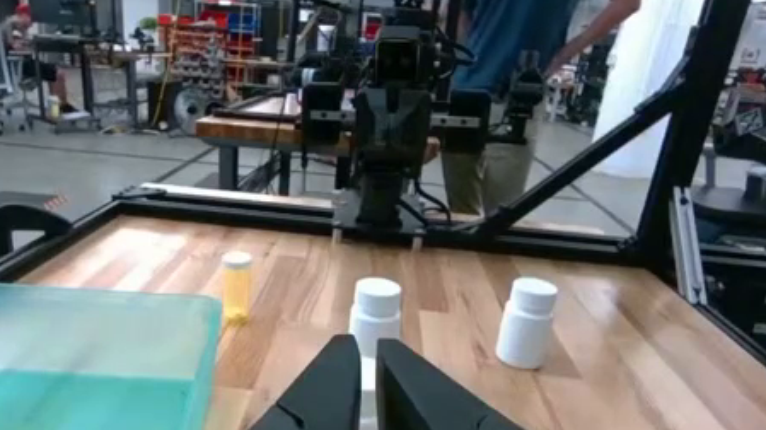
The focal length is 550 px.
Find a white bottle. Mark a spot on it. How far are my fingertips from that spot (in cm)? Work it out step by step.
Where the fingertips would meet: pixel (372, 368), depth ≈ 11.0 cm
White bottle: pixel (528, 311), depth ≈ 46.0 cm
Ahead = object depth − fingertip depth = 46.0 − 11.0 = 35.0 cm
Right of the fingertips ≈ 16.2 cm
Down from the fingertips ≈ 1.4 cm
Straight-line distance = √(ahead² + right² + down²) = √(35.0² + 16.2² + 1.4²) = 38.6 cm
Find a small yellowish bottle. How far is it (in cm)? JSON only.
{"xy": [236, 260], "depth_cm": 52.7}
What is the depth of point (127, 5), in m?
4.948
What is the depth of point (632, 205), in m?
3.711
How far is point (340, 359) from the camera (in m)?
0.095
